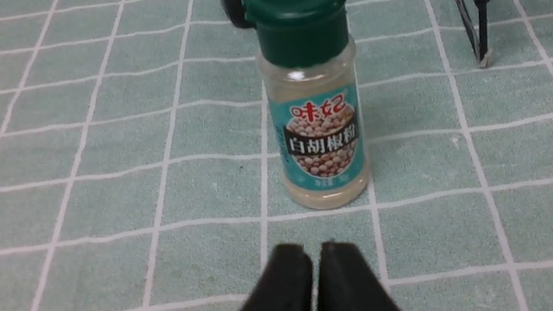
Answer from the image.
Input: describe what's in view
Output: A clear seasoning bottle with a green cap and a blue-green label stands on a pale green cloth with white grid lines. Part of a dark object shows at the top right, and the dark, blurry tips of the gripper are at the bottom edge.
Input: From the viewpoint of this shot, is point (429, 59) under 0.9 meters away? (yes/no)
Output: Yes
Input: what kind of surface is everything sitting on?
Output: pale green cloth with a white grid pattern
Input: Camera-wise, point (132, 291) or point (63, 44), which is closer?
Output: point (132, 291)
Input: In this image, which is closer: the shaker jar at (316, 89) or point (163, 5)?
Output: shaker jar at (316, 89)
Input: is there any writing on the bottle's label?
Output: Yes, it has Chinese characters on it.
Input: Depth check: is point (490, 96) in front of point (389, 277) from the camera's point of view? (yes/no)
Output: No
